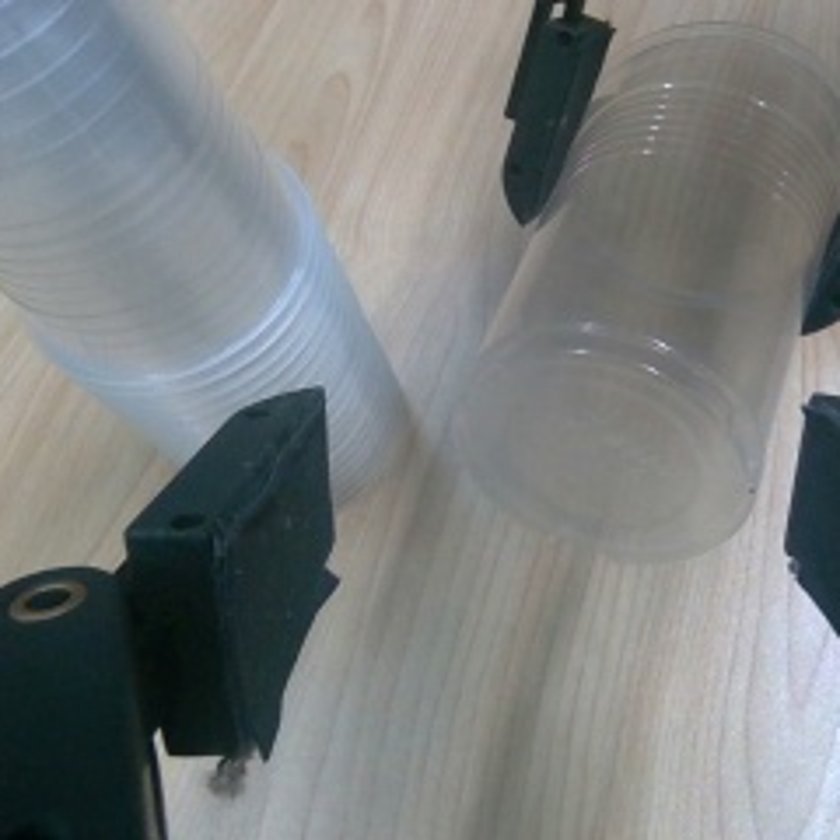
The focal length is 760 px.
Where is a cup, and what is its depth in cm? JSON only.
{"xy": [624, 383], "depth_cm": 11.1}
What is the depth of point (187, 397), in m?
0.170
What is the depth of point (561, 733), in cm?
20.5
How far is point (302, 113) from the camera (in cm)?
32.8
